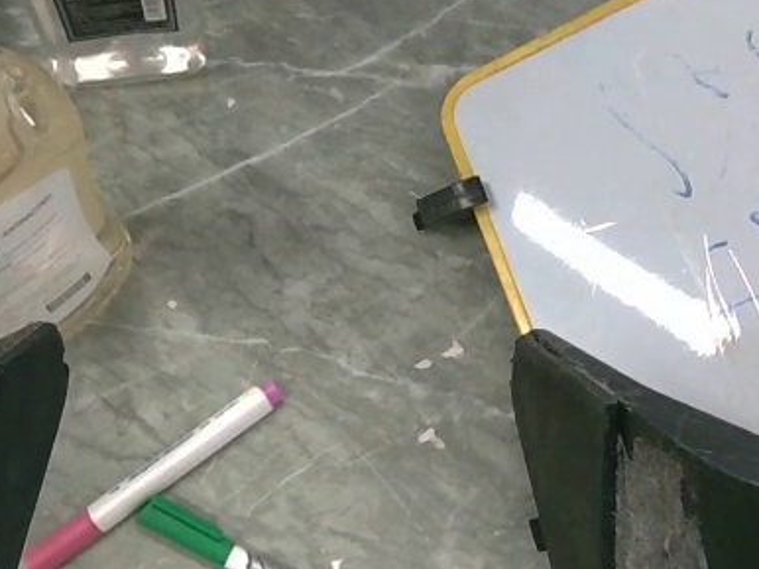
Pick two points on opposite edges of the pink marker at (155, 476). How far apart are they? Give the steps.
Real size ≈ 12.2 cm
Endpoints: (30, 568), (278, 387)
Size in pixels = sqrt((278 - 30)^2 + (568 - 387)^2) = 307 px
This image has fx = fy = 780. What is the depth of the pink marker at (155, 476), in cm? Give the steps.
Distance from the camera = focal length * real size / size in pixels = 780 * 12.2 / 307 = 31.0 cm
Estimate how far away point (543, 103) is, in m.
0.345
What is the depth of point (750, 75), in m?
0.308
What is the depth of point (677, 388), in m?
0.307
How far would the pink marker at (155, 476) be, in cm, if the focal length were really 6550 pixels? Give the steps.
Distance from the camera = focal length * real size / size in pixels = 6550 * 12.2 / 307 = 260.3 cm
